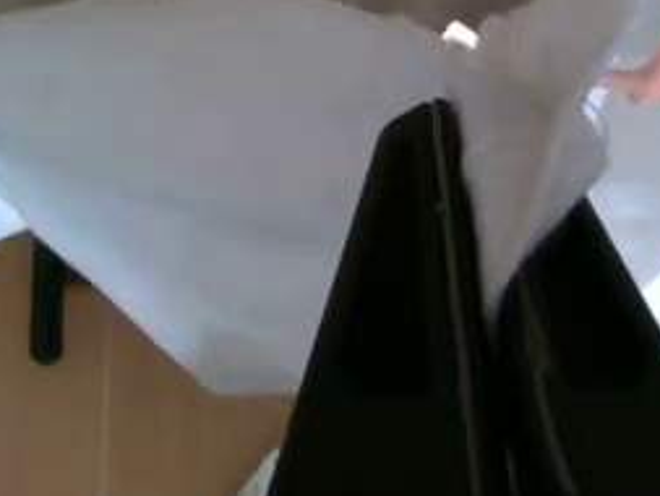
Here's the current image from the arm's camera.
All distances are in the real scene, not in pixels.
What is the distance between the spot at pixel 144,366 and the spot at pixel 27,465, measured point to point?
Around 0.21 metres.
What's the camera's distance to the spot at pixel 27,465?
Around 1.27 metres.
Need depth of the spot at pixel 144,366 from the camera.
Around 1.31 metres.
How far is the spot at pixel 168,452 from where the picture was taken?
Around 1.28 metres.
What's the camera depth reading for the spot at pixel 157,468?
Around 1.27 metres.
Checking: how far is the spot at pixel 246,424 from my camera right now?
Around 1.29 metres.
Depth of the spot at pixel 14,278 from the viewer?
Around 1.35 metres.
